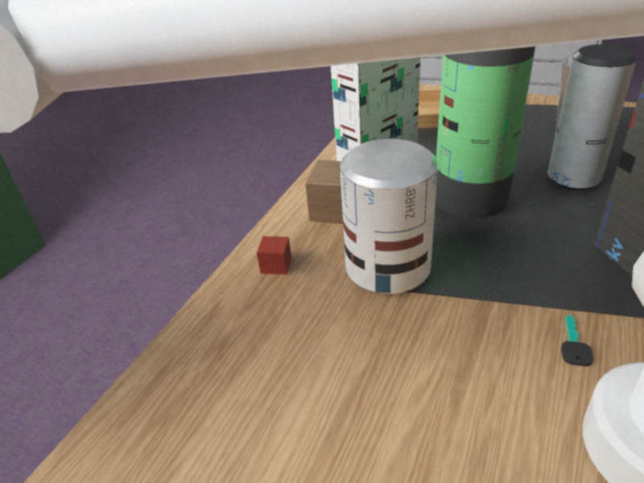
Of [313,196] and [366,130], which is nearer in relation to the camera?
[313,196]

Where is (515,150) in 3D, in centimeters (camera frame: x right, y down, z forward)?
(17.9, -8.5, 48.9)

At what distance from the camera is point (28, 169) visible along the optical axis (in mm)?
2201

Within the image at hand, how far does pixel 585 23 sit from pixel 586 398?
26.2 centimetres

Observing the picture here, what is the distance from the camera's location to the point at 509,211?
1.720ft

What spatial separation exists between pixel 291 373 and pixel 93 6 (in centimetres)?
26.4

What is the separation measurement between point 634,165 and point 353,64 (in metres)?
0.259

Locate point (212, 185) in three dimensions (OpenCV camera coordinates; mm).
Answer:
(-414, -211, 1986)

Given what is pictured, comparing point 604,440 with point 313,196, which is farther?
point 313,196

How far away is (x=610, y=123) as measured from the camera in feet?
1.633

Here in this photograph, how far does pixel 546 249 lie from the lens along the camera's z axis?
18.66 inches

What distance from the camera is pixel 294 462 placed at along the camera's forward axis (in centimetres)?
32.9

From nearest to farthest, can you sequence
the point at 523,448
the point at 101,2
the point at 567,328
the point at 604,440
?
the point at 101,2 → the point at 604,440 → the point at 523,448 → the point at 567,328

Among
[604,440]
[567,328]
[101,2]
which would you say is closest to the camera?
[101,2]

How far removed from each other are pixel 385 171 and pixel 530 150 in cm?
30.9

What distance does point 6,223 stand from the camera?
159.9 cm

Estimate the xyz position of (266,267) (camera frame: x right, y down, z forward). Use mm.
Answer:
(-50, 23, 471)

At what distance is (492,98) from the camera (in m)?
0.445

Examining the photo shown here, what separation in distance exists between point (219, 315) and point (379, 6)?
1.005ft

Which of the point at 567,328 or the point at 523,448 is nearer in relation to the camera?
the point at 523,448

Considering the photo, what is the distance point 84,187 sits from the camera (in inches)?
80.40

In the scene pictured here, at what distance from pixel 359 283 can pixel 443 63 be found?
207 millimetres

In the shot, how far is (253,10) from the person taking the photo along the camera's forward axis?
0.205 metres
